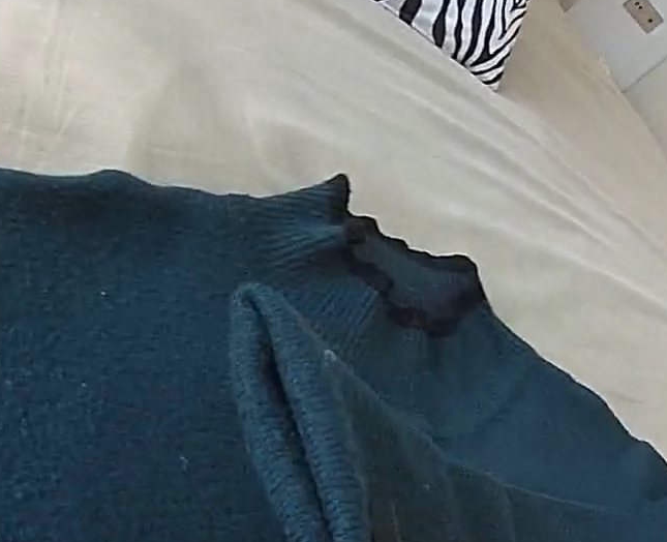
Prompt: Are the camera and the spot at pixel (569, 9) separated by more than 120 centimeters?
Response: Yes

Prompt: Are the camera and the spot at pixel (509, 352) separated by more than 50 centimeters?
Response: No

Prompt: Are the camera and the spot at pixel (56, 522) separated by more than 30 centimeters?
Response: No

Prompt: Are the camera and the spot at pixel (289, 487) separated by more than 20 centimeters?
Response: No

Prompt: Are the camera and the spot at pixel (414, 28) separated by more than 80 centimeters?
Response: No

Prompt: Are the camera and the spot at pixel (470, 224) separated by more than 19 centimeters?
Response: Yes

